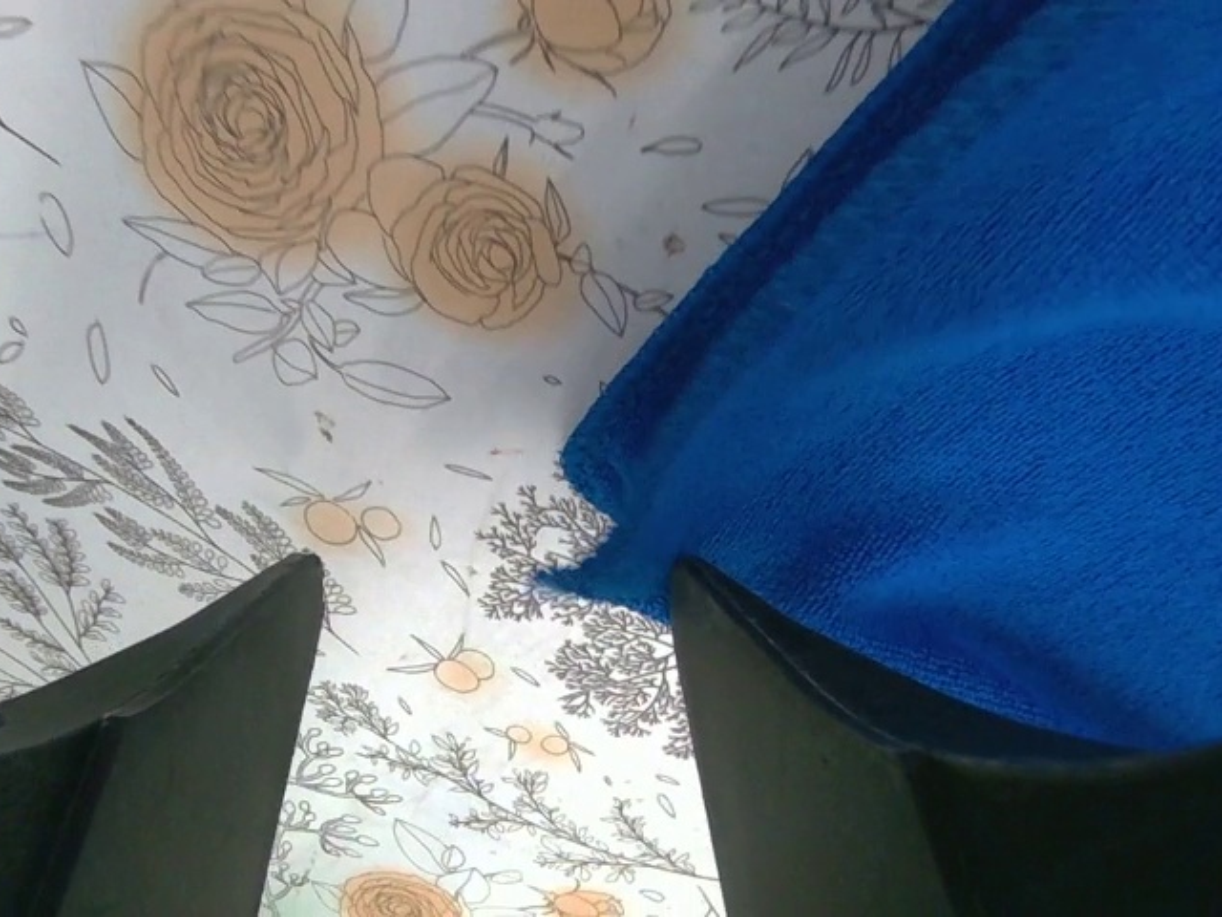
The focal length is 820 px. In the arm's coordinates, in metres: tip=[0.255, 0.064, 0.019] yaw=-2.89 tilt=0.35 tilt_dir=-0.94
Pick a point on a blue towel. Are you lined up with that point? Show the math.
Blue towel: at (959, 415)
Going straight down, the gripper lands at: (508, 520)
Error right in the picture ~ 0.075 m
Error up in the picture ~ 0.032 m
Picture right, in the arm's axes = (cos(yaw), sin(yaw)) = (cos(-2.89), sin(-2.89)) = (-0.969, -0.249)
Picture up, in the arm's axes = (-sin(yaw), cos(yaw)) = (0.249, -0.969)
Move = error right * picture right + error up * picture up = 0.075 * (-0.969, -0.249) + 0.032 * (0.249, -0.969) = (-0.065, -0.050) m
New position = tip + move = (0.255, 0.064) + (-0.065, -0.050) = (0.190, 0.014) m
Length of the move = sqrt((-0.065)**2 + (-0.050)**2) = 0.082 m
Lined up (within 0.02 m)? 0.082 >= 0.02, so no
